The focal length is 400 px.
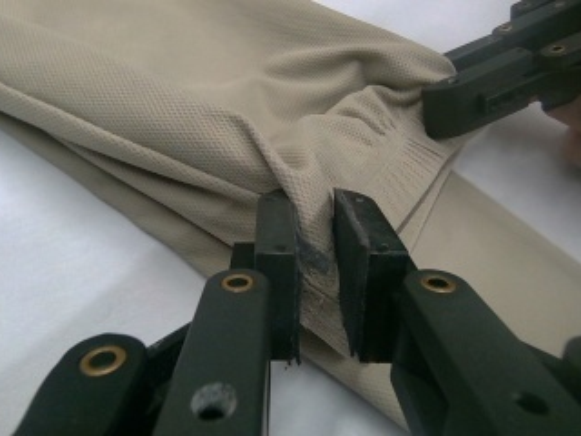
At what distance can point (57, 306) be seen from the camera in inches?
4.56

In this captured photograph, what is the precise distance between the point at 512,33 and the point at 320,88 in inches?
3.33

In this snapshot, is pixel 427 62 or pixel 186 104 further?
pixel 427 62

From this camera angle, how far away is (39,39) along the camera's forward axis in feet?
0.48

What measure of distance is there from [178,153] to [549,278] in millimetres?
162

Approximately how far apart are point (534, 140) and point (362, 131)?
0.477 feet

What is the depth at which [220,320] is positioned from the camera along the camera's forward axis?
61 millimetres

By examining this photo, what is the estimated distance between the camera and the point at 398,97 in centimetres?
16.8

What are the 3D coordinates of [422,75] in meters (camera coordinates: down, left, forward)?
(-0.058, -0.054, 0.163)

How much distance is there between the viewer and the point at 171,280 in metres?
0.12

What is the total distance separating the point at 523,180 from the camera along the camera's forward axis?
0.696 ft

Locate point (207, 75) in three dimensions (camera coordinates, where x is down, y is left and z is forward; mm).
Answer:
(-66, 38, 180)

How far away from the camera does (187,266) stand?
12.3 centimetres

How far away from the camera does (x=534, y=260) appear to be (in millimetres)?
178

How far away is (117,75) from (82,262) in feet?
0.21

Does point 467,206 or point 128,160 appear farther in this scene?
point 467,206
